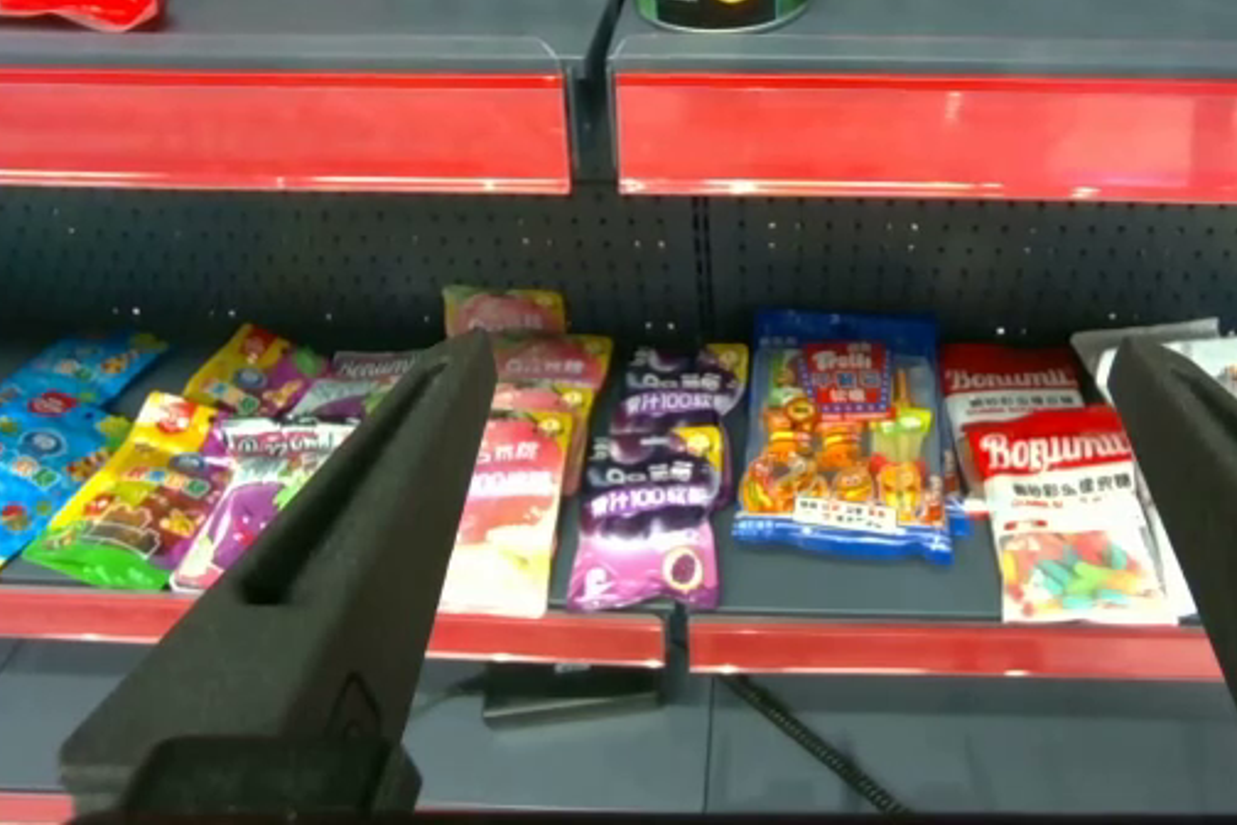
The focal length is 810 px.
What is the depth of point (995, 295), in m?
0.722
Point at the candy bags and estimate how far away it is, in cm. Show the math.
Location: (850, 433)
Endpoints: (748, 429), (947, 441)
Size in pixels = √((947 - 748)² + (441 - 429)²) = 199 px
Real size ≈ 15.9 cm
Depth = focal length × real size / size in pixels = 810 × 15.9 / 199 = 64.7 cm
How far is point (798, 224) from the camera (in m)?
0.678
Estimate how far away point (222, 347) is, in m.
0.796
